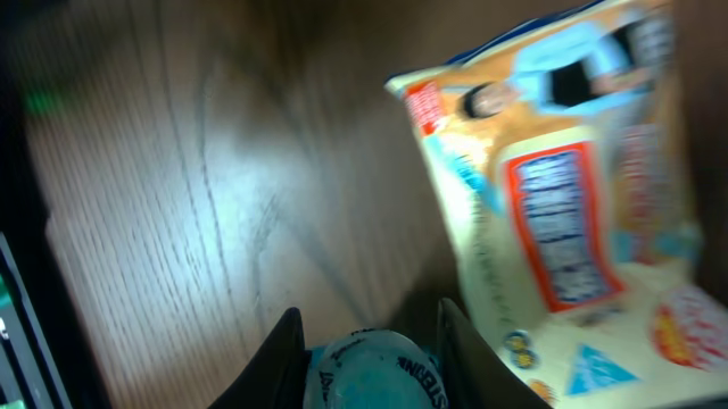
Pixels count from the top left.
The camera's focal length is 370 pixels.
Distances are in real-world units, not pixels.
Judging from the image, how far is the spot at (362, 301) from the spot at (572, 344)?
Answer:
11.5 cm
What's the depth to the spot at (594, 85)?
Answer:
17.1 cm
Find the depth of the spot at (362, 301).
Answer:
23.0 cm
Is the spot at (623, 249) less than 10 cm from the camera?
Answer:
no
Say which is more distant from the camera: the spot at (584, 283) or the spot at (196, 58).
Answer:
the spot at (196, 58)
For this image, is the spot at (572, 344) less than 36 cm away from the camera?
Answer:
yes
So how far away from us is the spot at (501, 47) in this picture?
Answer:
17.9 cm
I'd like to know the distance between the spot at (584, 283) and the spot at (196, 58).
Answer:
25.8 cm
